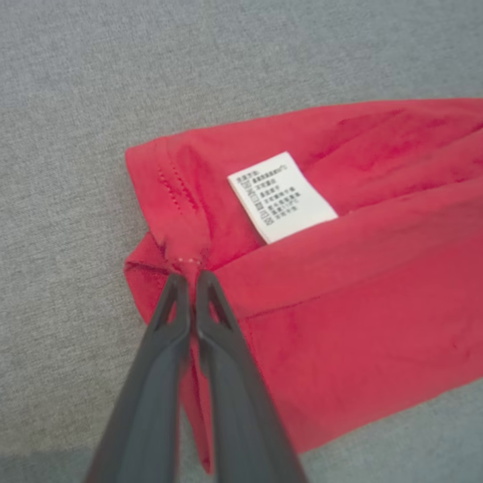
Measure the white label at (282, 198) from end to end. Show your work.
True size ≈ 3.0 cm
Endpoints: (261, 162), (301, 229)
Size in pixels = √((301 − 261)² + (229 − 162)²) = 78 px
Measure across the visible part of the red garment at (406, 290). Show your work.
True size ≈ 13.2 cm
Endpoints: (366, 103), (429, 397)
Size in pixels = √((429 − 366)² + (397 − 103)²) = 301 px
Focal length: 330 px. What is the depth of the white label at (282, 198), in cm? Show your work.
Depth = focal length × true size ÷ size in pixels = 330 × 3.0 ÷ 78 = 12.7 cm
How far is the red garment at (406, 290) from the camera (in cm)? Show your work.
Depth = focal length × true size ÷ size in pixels = 330 × 13.2 ÷ 301 = 14.5 cm
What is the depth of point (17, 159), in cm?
14.3
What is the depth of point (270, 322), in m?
0.135
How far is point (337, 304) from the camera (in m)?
0.139
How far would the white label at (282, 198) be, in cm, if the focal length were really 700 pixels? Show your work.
Depth = focal length × true size ÷ size in pixels = 700 × 3.0 ÷ 78 = 26.9 cm
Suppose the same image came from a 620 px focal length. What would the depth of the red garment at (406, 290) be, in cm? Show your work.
Depth = focal length × true size ÷ size in pixels = 620 × 13.2 ÷ 301 = 27.2 cm
